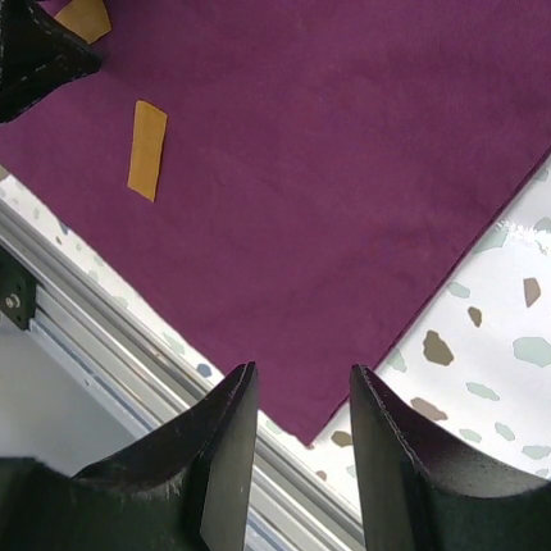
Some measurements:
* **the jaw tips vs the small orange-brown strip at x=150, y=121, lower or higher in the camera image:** lower
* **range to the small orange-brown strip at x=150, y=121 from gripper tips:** 0.220 metres
